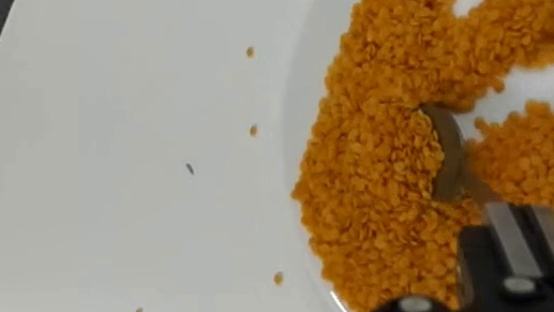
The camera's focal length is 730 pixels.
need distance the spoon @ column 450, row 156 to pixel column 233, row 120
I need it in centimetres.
12.8 centimetres.

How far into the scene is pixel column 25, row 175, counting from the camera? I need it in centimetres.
48.6 centimetres.

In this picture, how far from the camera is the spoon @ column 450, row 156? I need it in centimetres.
25.9 centimetres.

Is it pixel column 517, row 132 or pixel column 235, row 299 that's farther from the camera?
Pixel column 235, row 299.

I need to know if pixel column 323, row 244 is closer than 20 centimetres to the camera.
No.

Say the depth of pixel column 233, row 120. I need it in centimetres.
35.6 centimetres.

